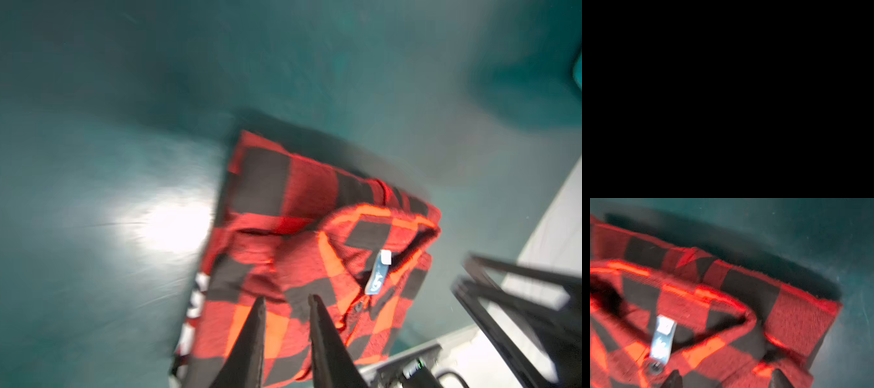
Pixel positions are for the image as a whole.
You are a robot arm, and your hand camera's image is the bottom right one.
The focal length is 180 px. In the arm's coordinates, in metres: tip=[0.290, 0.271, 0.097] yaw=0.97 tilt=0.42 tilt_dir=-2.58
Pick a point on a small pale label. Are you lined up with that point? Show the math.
Small pale label: at (663, 336)
Spot straight below the gripper: (739, 336)
Gap right in the picture ≈ -0.068 m
Gap up in the picture ≈ -0.016 m
Picture right, in the arm's axes = (cos(yaw), sin(yaw)) = (cos(0.97), sin(0.97)) = (0.565, 0.825)
Picture up, in the arm's axes = (-sin(yaw), cos(yaw)) = (-0.825, 0.565)
Move = gap right · picture right + gap up · picture up = -0.068 · (0.565, 0.825) + (-0.016) · (-0.825, 0.565) = (-0.025, -0.065) m
Target = tip + move = (0.290, 0.271) + (-0.025, -0.065) = (0.265, 0.206) m
Distance to move = √((-0.025)² + (-0.065)²) = 0.070 m
Lined up (within 0.02 m)? 0.070 ≥ 0.02, so no
